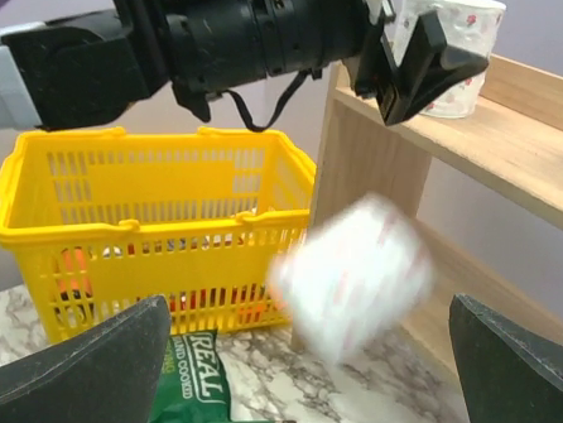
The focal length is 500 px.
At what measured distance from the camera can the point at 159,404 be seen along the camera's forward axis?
63.2cm

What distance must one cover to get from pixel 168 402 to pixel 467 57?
21.17 inches

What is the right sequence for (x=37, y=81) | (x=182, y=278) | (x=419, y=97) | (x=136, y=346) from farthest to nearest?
(x=182, y=278) → (x=419, y=97) → (x=37, y=81) → (x=136, y=346)

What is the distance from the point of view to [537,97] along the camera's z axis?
0.558m

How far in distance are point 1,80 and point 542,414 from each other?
1.053 feet

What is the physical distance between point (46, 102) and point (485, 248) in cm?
69.3

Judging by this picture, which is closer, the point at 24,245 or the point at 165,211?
the point at 24,245

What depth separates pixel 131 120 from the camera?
94.2cm

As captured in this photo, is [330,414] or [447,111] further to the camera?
[330,414]

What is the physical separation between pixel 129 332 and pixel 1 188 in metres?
0.653

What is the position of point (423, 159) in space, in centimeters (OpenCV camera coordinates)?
(21.0, -7.6, 72.2)

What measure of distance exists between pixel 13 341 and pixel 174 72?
64.4 cm

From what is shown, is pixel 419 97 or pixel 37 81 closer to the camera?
pixel 37 81

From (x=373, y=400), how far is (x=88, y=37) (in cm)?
62.0

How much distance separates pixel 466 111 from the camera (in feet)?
1.750

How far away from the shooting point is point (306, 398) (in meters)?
0.711

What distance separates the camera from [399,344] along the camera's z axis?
2.714ft

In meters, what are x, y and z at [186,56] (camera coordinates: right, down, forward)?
(-0.053, -0.087, 0.289)

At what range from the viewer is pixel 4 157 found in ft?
2.706

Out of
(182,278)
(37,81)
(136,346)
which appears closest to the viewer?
(136,346)

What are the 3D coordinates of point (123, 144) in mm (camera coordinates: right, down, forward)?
(-269, -113, 882)

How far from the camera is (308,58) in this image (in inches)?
11.95

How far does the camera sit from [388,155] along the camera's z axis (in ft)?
2.238
